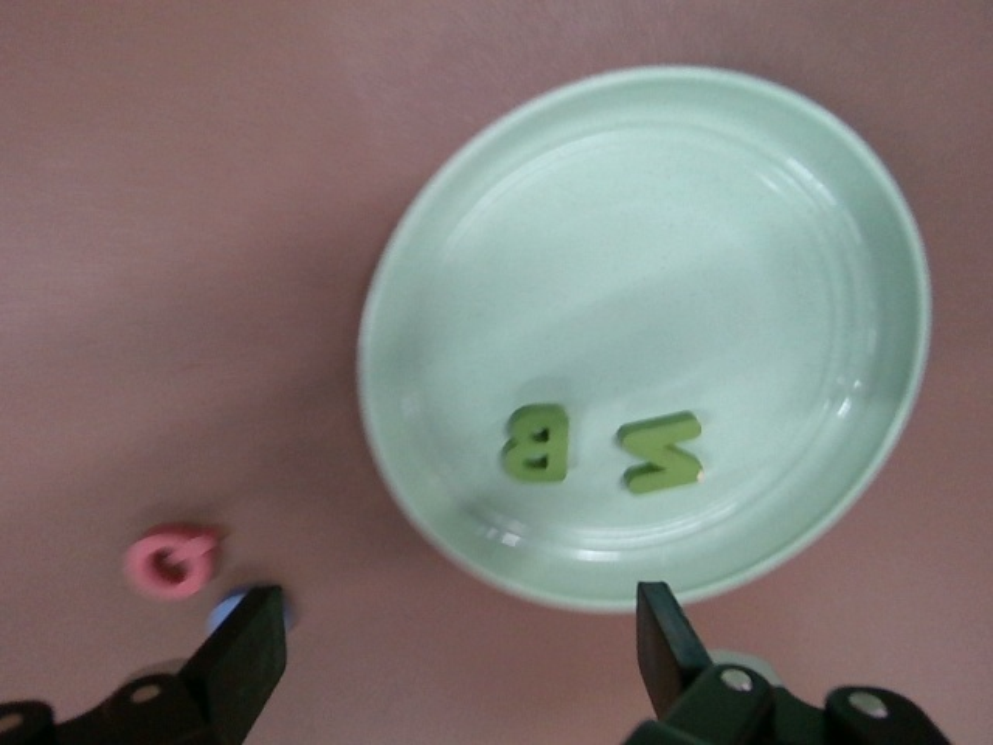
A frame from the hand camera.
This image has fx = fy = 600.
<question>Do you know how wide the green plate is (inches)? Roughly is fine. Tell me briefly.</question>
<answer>Close to 8 in.</answer>
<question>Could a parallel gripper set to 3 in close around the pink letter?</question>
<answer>Yep.</answer>
